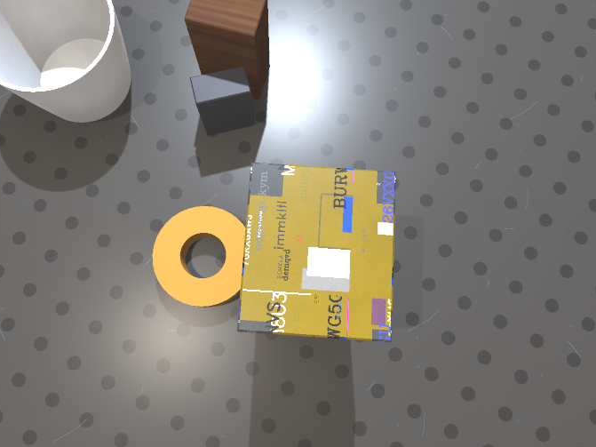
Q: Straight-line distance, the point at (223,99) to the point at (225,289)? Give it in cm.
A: about 12.7 centimeters
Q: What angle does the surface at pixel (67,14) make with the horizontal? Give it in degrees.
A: about 80°
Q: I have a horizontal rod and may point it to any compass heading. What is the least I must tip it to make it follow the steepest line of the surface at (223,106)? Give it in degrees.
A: about 90°
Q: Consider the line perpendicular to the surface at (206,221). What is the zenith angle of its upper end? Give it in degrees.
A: about 0°
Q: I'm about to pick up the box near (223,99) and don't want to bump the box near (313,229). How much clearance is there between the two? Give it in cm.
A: about 8.4 centimeters
